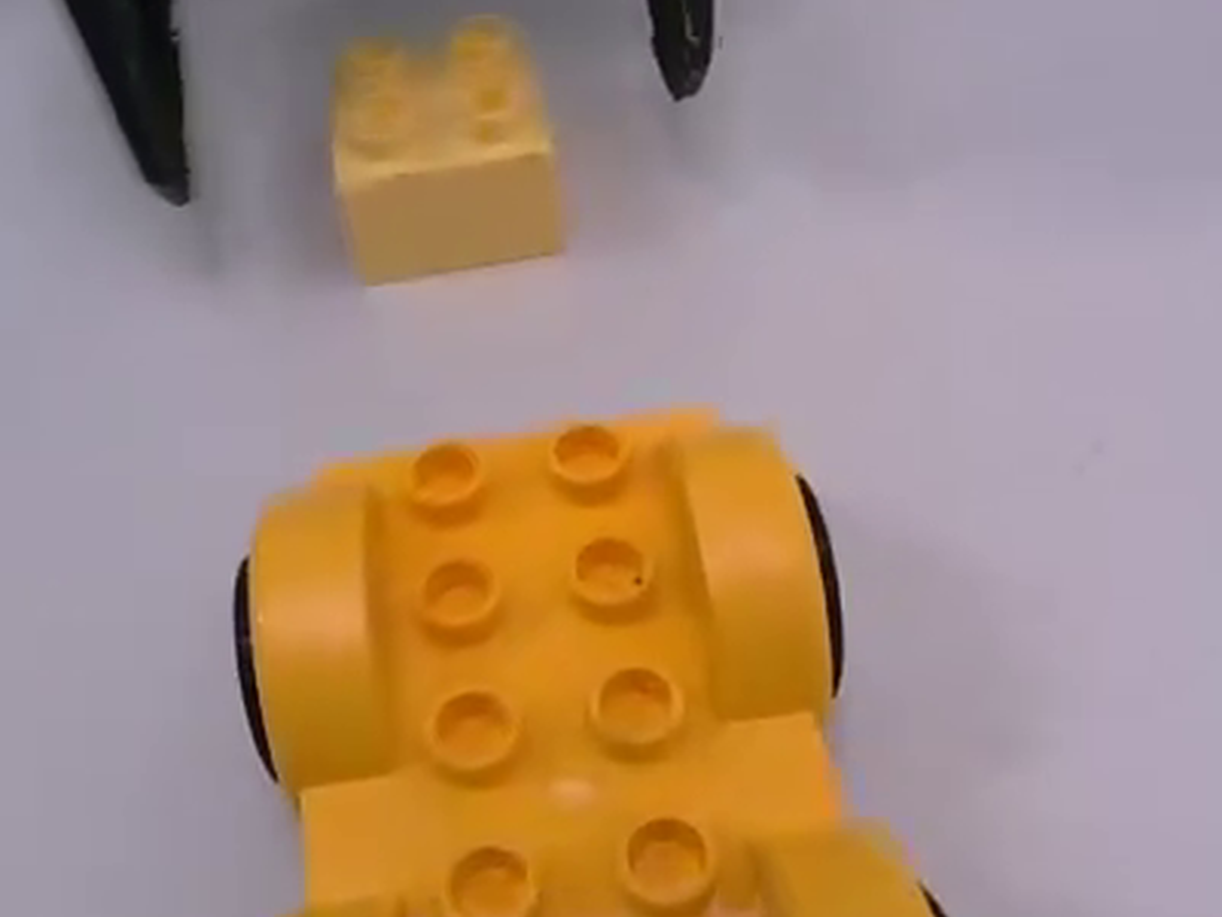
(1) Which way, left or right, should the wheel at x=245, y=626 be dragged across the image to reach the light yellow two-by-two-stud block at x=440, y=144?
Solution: right
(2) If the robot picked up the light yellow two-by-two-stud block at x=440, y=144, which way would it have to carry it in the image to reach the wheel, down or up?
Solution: down
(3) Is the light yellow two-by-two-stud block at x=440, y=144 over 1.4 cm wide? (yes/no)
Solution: yes
